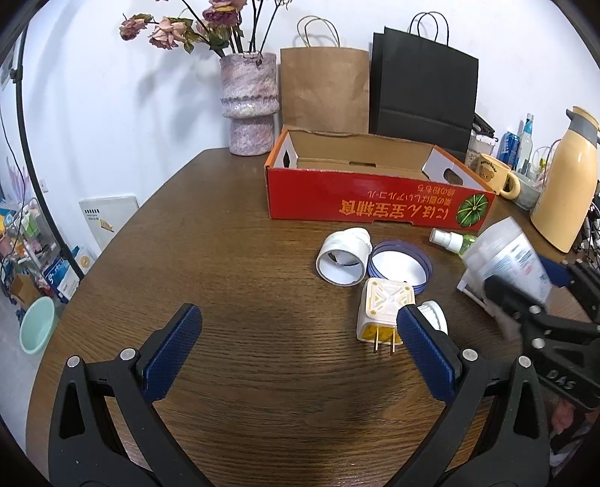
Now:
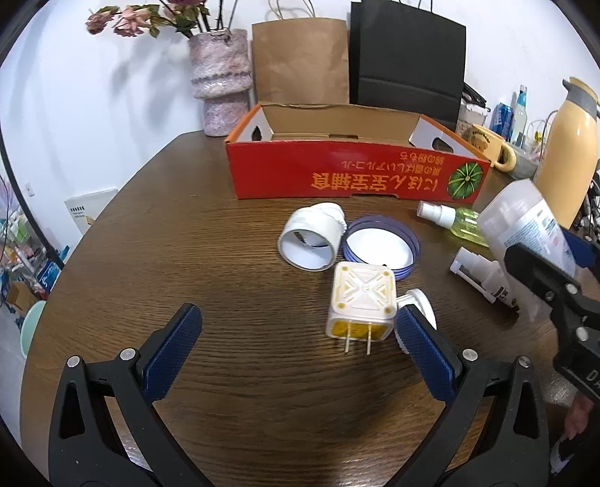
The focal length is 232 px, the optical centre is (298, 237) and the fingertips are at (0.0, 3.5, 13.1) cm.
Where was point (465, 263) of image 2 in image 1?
[470, 282]
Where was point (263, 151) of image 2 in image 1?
[298, 178]
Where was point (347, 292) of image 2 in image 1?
[377, 302]
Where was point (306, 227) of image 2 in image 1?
[343, 248]
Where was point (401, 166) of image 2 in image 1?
[417, 197]
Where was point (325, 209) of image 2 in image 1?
[356, 234]
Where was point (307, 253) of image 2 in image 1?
[337, 270]
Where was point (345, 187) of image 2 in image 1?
[368, 214]
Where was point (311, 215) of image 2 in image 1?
[345, 238]
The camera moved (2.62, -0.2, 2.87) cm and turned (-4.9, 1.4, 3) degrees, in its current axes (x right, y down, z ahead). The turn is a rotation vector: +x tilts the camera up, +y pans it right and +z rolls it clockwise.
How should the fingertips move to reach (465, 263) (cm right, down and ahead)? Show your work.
Same point in image 1: (470, 282)
Lens distortion: too large to triangulate
Depth ~ 16.3 cm
Right of the camera ~ 14.6 cm
Down from the camera ~ 2.3 cm
Offset = (right, down, depth) - fingertips = (14.6, 2.3, 16.3) - (0.0, 3.5, 13.1) = (14.6, -1.2, 3.2) cm
If I closed now, would that point be between the fingertips? no
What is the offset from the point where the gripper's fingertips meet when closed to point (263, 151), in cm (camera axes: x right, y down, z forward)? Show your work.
Same point in image 1: (298, 178)
Lens distortion: too large to triangulate
Depth ~ 21.4 cm
Right of the camera ~ -3.5 cm
Down from the camera ~ -8.4 cm
Offset = (right, down, depth) - fingertips = (-3.5, -8.4, 21.4) - (0.0, 3.5, 13.1) = (-3.5, -11.9, 8.3) cm
If I closed now, would that point be between the fingertips? no
